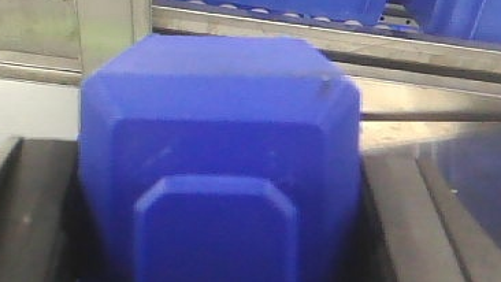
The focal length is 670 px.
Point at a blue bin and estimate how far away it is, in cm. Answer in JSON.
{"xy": [221, 141], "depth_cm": 8.8}
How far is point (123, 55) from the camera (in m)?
0.114
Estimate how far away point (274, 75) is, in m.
0.101
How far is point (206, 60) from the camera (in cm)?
10.9
